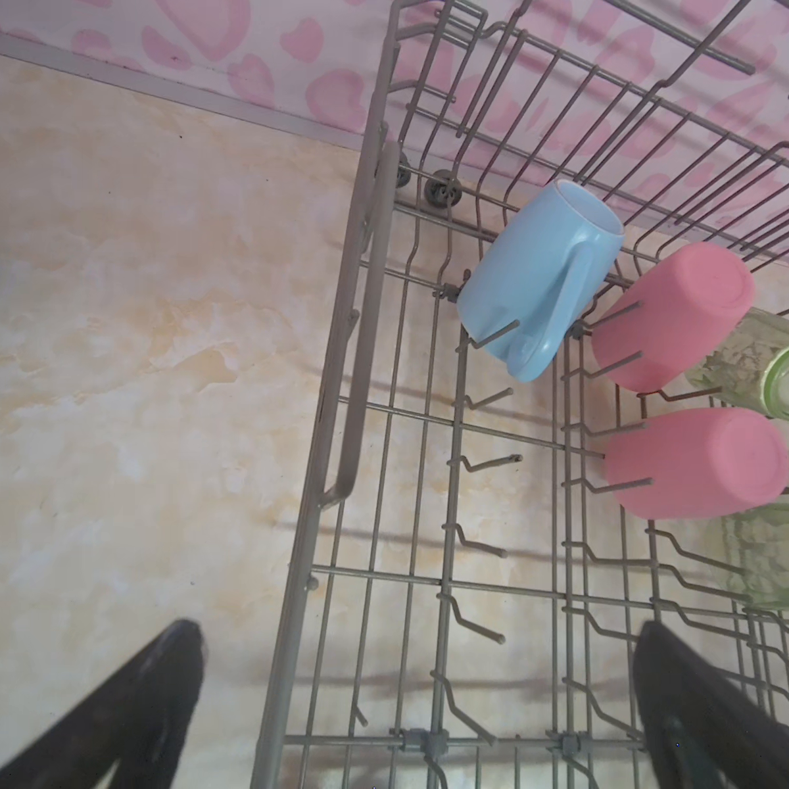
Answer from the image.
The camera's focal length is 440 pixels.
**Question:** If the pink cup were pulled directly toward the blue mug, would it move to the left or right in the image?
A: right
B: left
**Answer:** B

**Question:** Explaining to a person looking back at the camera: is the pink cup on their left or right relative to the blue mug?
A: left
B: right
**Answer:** A

